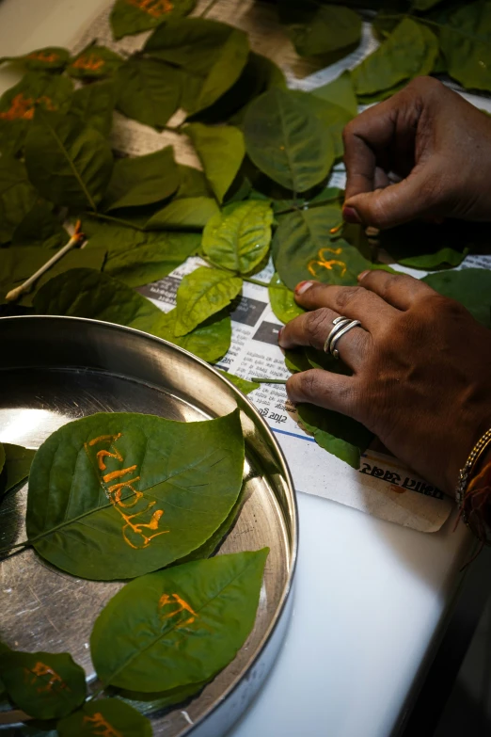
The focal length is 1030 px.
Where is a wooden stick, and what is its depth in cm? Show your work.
Pixel: (47, 265)
Opposite edges: (7, 301), (81, 232)
Size in pixels = sqrt((81 - 7)^2 + (301 - 232)^2) = 101 px
Real size ≈ 6.2 cm
Distance = focal length * real size / size in pixels = 1030 * 6.2 / 101 = 63.2 cm
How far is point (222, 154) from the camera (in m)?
0.68
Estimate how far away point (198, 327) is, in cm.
61.6
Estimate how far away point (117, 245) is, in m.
0.66
